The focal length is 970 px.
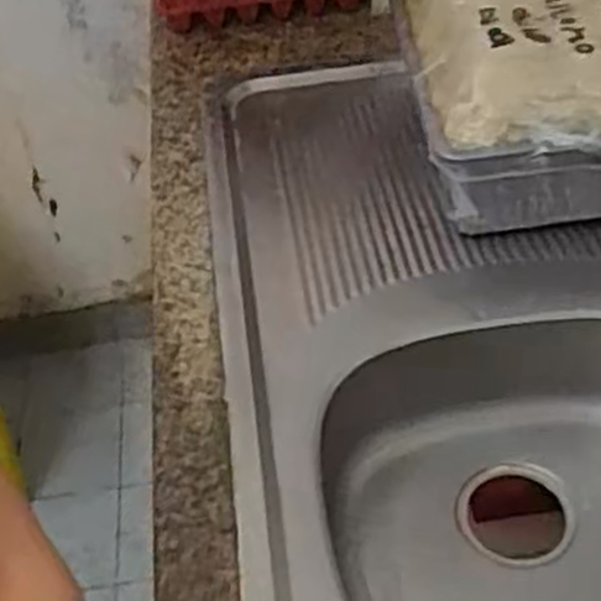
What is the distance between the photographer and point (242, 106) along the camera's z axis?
1.190 meters

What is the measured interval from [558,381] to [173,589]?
1.332 ft

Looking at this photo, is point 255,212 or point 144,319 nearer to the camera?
point 255,212

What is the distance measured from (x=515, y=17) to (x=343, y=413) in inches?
16.21

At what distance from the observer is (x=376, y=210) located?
102.9cm

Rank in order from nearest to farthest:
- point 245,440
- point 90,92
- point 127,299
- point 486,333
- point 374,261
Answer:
1. point 245,440
2. point 486,333
3. point 374,261
4. point 90,92
5. point 127,299

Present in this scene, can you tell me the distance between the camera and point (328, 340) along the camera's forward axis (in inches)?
34.57

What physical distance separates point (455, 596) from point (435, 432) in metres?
0.150

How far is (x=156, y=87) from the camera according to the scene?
1219 mm

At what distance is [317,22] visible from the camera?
1315mm

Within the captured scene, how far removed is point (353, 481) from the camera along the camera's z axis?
3.012ft

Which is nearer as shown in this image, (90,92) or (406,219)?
(406,219)

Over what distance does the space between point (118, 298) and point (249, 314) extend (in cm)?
106.9

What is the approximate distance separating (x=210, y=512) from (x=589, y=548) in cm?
34.4

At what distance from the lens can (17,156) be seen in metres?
1.768

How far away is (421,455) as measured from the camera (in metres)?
0.939

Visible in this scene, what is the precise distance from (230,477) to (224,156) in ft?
1.531

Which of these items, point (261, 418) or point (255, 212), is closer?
point (261, 418)

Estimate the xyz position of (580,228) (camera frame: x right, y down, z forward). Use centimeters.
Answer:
(27.7, -7.2, 95.3)

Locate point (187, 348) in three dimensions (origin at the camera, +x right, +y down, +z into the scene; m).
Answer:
(-0.103, 0.043, 0.886)

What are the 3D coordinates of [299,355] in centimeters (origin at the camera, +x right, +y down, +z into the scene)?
(-0.1, 4.9, 88.2)

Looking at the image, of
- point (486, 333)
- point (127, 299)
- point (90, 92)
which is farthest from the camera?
point (127, 299)

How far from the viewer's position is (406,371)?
2.950ft
